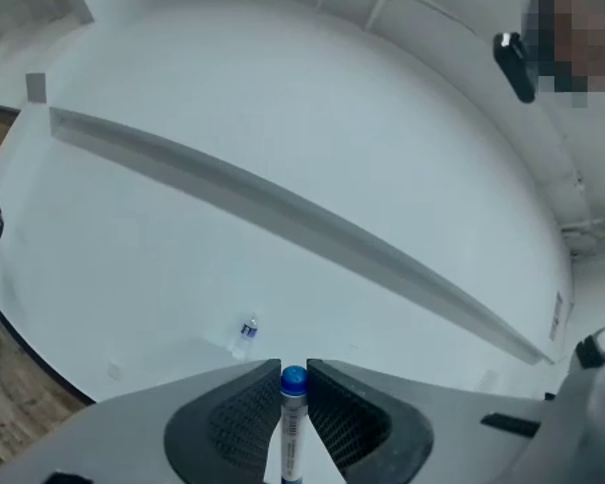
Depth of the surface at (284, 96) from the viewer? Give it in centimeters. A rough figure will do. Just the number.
72
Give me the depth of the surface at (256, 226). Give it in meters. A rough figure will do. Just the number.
0.79
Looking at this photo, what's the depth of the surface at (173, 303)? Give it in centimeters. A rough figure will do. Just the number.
69
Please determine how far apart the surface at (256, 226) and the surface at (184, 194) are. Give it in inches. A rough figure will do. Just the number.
13
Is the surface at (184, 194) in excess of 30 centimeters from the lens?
Yep
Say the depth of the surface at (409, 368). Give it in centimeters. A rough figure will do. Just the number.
87
